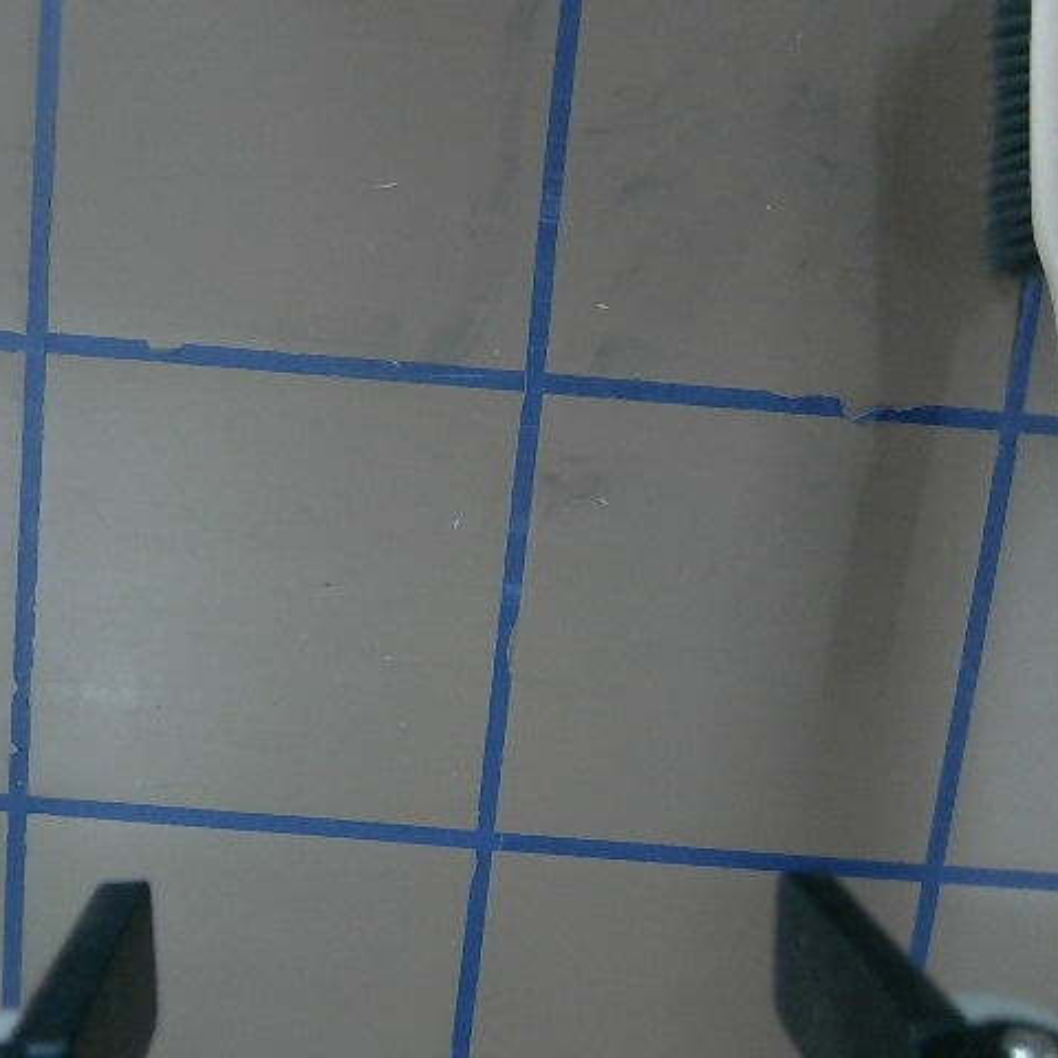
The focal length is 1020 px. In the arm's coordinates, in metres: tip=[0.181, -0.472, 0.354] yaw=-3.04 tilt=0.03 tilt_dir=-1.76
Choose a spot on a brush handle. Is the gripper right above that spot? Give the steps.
Brush handle: at (1052, 133)
Going straight down, the gripper lands at: (408, 591)
Error right in the picture: about 0.277 m
Error up in the picture: about 0.201 m
Picture right, in the arm's axes = (cos(yaw), sin(yaw)) = (cos(-3.04), sin(-3.04)) = (-0.995, -0.101)
Picture up, in the arm's axes = (-sin(yaw), cos(yaw)) = (0.101, -0.995)
Move = error right * picture right + error up * picture up = 0.277 * (-0.995, -0.101) + 0.201 * (0.101, -0.995) = (-0.255, -0.228) m
Goal = tip + move = (0.181, -0.472) + (-0.255, -0.228) = (-0.074, -0.700) m
Distance to move = sqrt((-0.255)^2 + (-0.228)^2) = 0.342 m
Lined up (within 0.02 m)? 0.342 >= 0.02, so no
